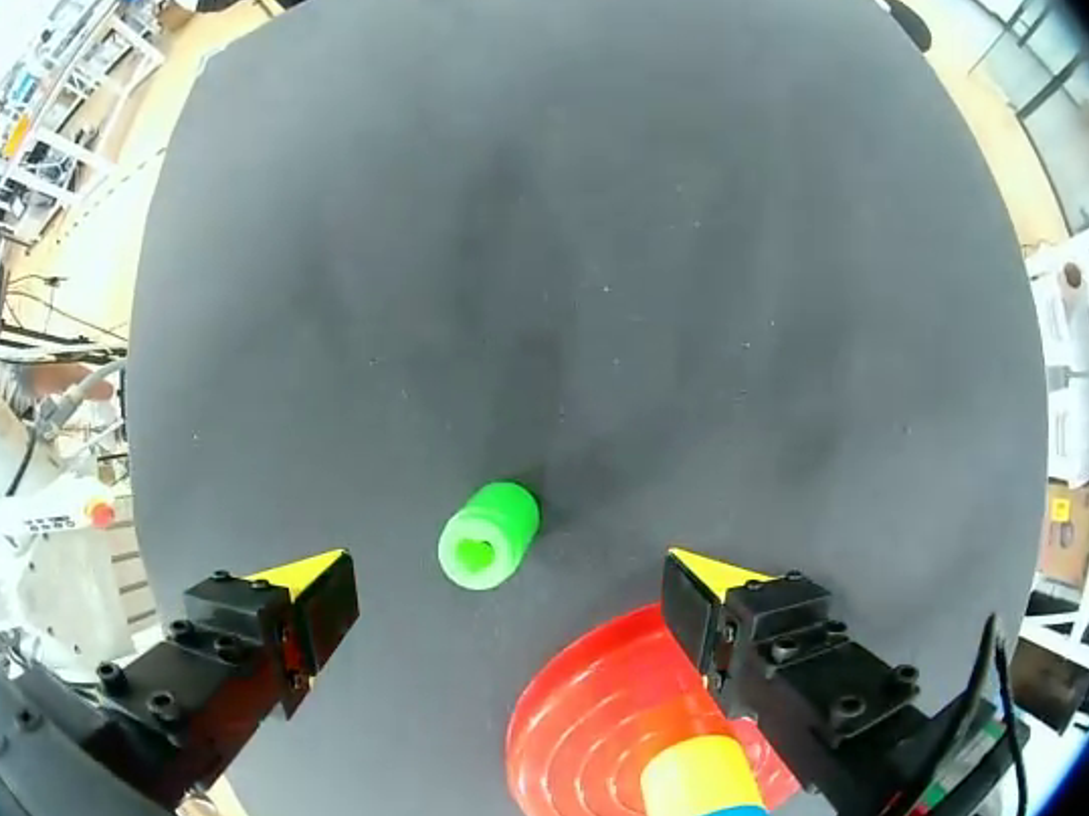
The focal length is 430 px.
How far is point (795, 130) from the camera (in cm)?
15.1
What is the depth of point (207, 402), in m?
0.188
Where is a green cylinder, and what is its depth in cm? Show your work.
Location: (487, 538)
Edges: (463, 508), (517, 563)
Apparent span = √((517 - 463)² + (563 - 508)²) = 77 px
Actual span ≈ 2.1 cm
Depth = focal length · actual span / apparent span = 430 · 2.1 / 77 = 11.7 cm
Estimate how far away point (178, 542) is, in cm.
18.9
